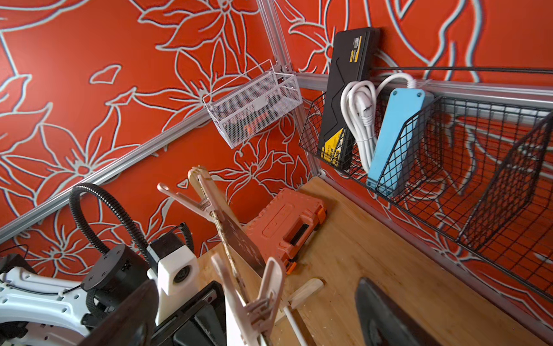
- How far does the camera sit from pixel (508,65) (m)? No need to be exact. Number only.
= 0.29
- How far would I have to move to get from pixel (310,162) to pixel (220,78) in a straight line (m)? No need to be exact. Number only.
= 0.49
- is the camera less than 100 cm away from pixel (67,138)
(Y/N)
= Y
